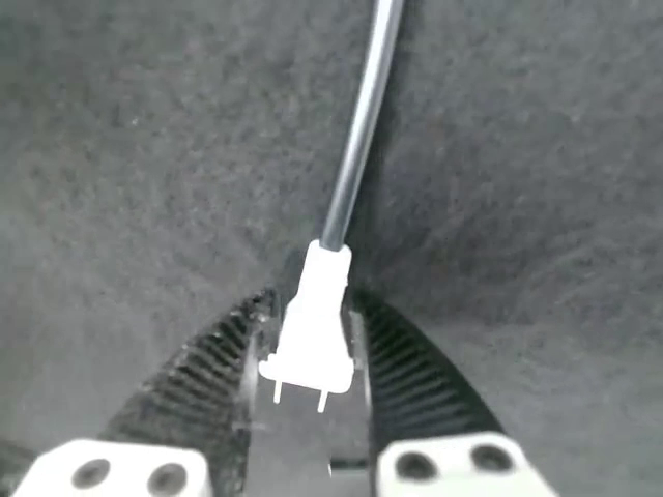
In camera coordinates, the small white two-prong plug seen at (312, 333) has a depth of 5 inches.
In camera coordinates, pixel (226, 406) has a depth of 4 inches.
In camera coordinates, pixel (303, 23) has a depth of 4 inches.
In camera coordinates, pixel (48, 293) has a depth of 6 inches.
In camera coordinates, pixel (229, 193) has a depth of 5 inches.
In camera coordinates, pixel (188, 174) has a depth of 5 inches.
